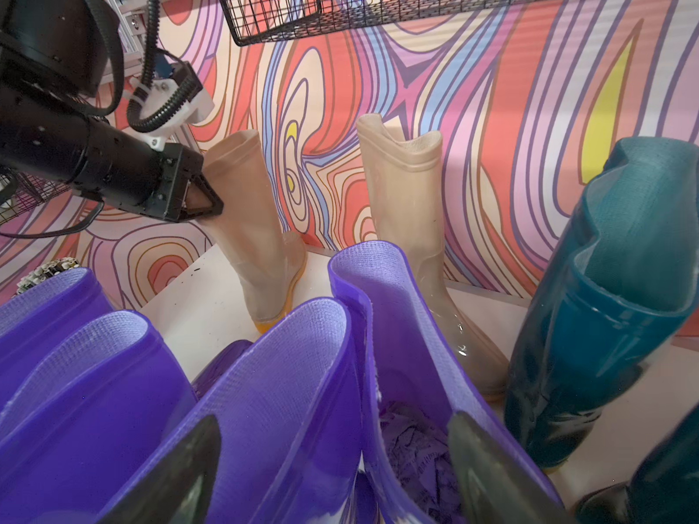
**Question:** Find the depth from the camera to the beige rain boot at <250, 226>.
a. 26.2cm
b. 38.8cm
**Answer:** b. 38.8cm

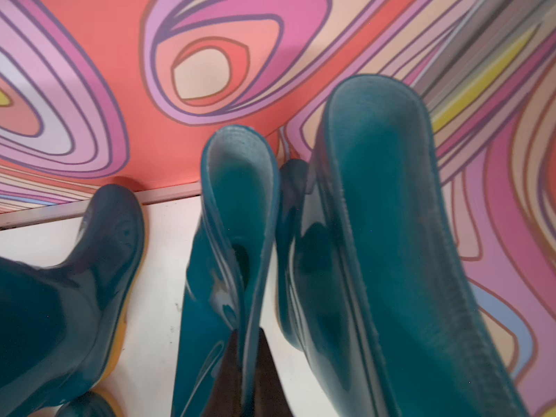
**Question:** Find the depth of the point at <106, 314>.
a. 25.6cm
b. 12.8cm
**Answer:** a. 25.6cm

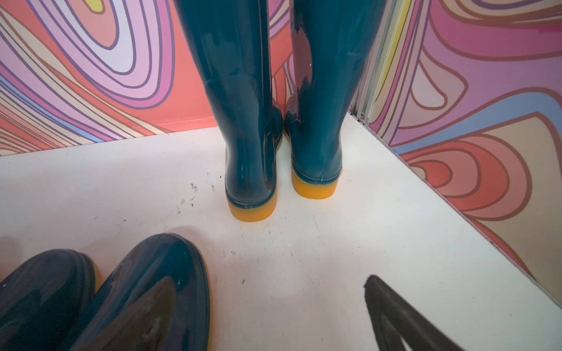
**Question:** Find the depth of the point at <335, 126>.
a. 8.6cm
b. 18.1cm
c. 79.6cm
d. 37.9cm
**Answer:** b. 18.1cm

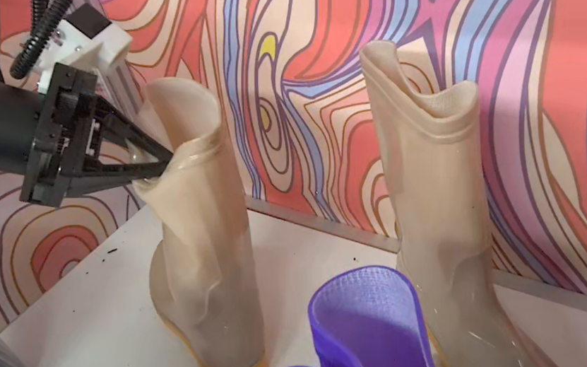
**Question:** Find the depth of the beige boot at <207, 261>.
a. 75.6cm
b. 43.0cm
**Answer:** b. 43.0cm

